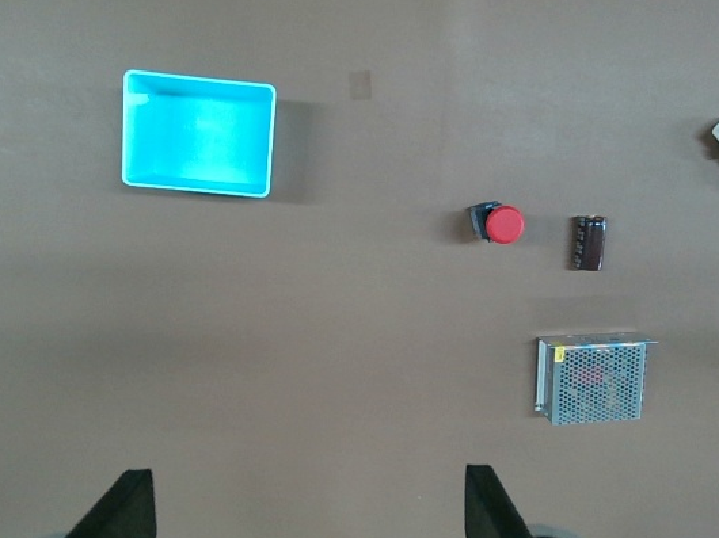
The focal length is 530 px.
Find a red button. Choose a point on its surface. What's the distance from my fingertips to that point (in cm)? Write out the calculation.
Where the fingertips would meet: at (313, 479), depth ≈ 16.4 cm
Red button: at (506, 224), depth ≈ 52.9 cm
Ahead = object depth − fingertip depth = 52.9 − 16.4 = 36.5 cm
Right of the fingertips ≈ 17.2 cm
Down from the fingertips ≈ -11.9 cm
Total distance = √(ahead² + right² + down²) = √(36.5² + 17.2² + (-11.9)²) = 42.1 cm
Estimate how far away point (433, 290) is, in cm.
61.9
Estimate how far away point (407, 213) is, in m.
0.60
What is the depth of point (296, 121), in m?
0.57
